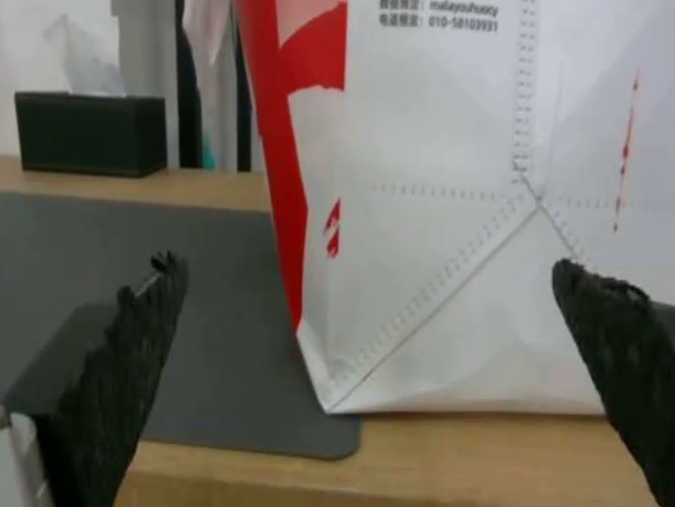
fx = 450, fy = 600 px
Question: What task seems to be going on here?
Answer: Probably gripping or handling a bag

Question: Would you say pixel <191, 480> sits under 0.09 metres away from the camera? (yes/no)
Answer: no

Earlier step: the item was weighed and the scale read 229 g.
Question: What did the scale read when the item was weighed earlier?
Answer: The scale read 229 g.

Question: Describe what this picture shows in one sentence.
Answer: A large white and red bag with printed text stands on a wooden table, partly over a dark grey mat, with two black gripper fingers on either side and a dark box in the background.

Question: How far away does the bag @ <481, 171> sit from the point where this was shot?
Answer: 0.220 metres

